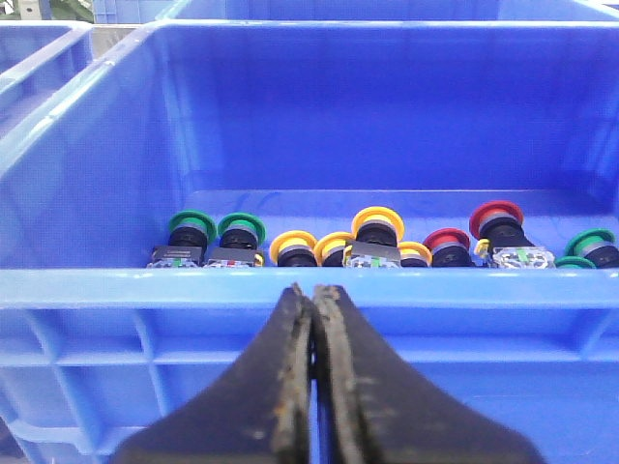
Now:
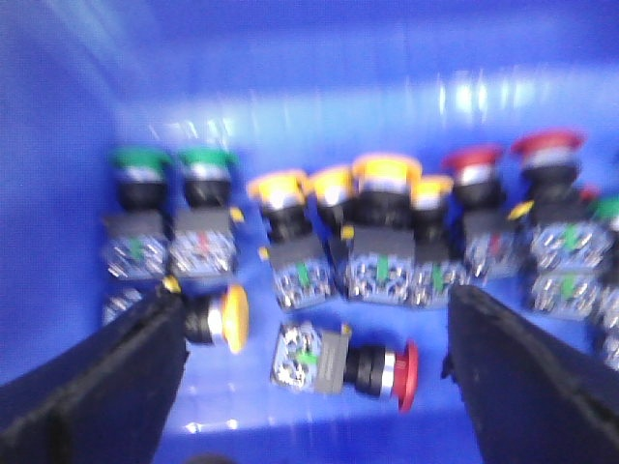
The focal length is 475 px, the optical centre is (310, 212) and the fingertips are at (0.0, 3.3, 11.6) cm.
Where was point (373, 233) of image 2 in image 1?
[368, 245]
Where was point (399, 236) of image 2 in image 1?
[389, 248]
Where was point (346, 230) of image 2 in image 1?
[347, 248]
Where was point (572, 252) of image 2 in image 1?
[526, 262]
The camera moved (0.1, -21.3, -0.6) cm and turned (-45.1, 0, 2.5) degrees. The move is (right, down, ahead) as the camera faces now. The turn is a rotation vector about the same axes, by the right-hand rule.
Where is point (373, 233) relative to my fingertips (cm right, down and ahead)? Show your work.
Match in image 1: (368, 245)
Lens distortion: small
With the camera's turn undone = (368, 245) rotated by (45.1, 0, -2.5) degrees = (378, -207)
Parallax in y = -207 − 233 = -440 px
Pixels from centre = -207 − 212 = -419 px
Depth = (focal length × move down − pixels from centre × move ahead) / parallax = (475 × (-21.3) − (-419) × (-0.6)) / (-440) = (-10117.5 − 251.4) / (-440) = -10368.9 / (-440) = 23.6 cm
Right of the camera = (x − centre x) × depth / focal length = (373 − 310) × 23.6 / 475 = 3.1 cm
Down from the camera = (y − centre y) × depth / focal length = (233 − 212) × 23.6 / 475 = 1.0 cm
Offset = (right, down, depth) − fingertips = (3.1, 1.0, 23.6) − (0.0, 3.3, 11.6) = (3.1, -2.3, 12.0) cm
If I closed now, would that point be between the fingertips? no
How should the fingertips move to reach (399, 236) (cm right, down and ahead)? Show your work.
Match in image 1: (389, 248)
Lens distortion: small
With the camera's turn undone = (389, 248) rotated by (45.1, 0, -2.5) degrees = (406, -203)
Parallax in y = -203 − 236 = -439 px
Pixels from centre = -203 − 212 = -415 px
Depth = (focal length × move down − pixels from centre × move ahead) / parallax = (475 × (-21.3) − (-415) × (-0.6)) / (-439) = (-10117.5 − 249) / (-439) = -10366.5 / (-439) = 23.6 cm
Right of the camera = (x − centre x) × depth / focal length = (399 − 310) × 23.6 / 475 = 4.4 cm
Down from the camera = (y − centre y) × depth / focal length = (236 − 212) × 23.6 / 475 = 1.2 cm
Offset = (right, down, depth) − fingertips = (4.4, 1.2, 23.6) − (0.0, 3.3, 11.6) = (4.4, -2.1, 12.0) cm
If I closed now, would that point be between the fingertips? no
